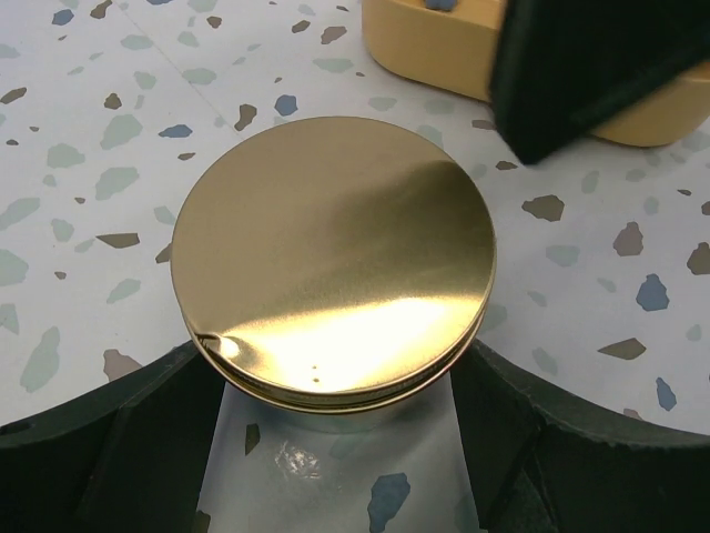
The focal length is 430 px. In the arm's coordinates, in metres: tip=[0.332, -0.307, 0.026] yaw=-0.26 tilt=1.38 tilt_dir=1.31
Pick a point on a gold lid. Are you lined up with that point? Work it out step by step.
Gold lid: at (334, 261)
Going straight down, the gripper lands at: (338, 341)
Offset right in the image ≈ 0.001 m
Offset up in the image ≈ 0.000 m
Image right, in the arm's axes = (cos(yaw), sin(yaw)) = (cos(-0.26), sin(-0.26)) = (0.966, -0.257)
Image up, in the arm's axes = (-sin(yaw), cos(yaw)) = (0.257, 0.966)
Move = offset right × image right + offset up × image up = 0.001 × (0.966, -0.257) + 0.000 × (0.257, 0.966) = (0.001, 0.000) m
Target = tip + move = (0.332, -0.307) + (0.001, 0.000) = (0.333, -0.307) m
Distance to move = √(0.001² + 0.000²) = 0.001 m
Lined up (within 0.02 m)? 0.001 < 0.02, so yes
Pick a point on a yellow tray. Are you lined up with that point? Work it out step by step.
Yellow tray: at (437, 49)
Going straight down, the gripper lands at: (338, 341)
Offset right in the image ≈ 0.045 m
Offset up in the image ≈ 0.143 m
Image right, in the arm's axes = (cos(yaw), sin(yaw)) = (cos(-0.26), sin(-0.26)) = (0.966, -0.257)
Image up, in the arm's axes = (-sin(yaw), cos(yaw)) = (0.257, 0.966)
Move = offset right × image right + offset up × image up = 0.045 × (0.966, -0.257) + 0.143 × (0.257, 0.966) = (0.080, 0.127) m
Target = tip + move = (0.332, -0.307) + (0.080, 0.127) = (0.412, -0.180) m
Distance to move = √(0.080² + 0.127²) = 0.150 m
Lined up (within 0.02 m)? 0.150 ≥ 0.02, so no
